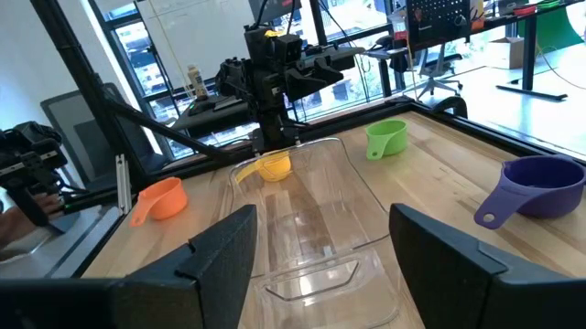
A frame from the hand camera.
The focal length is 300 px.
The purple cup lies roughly 31.5 centimeters from the fingertips.
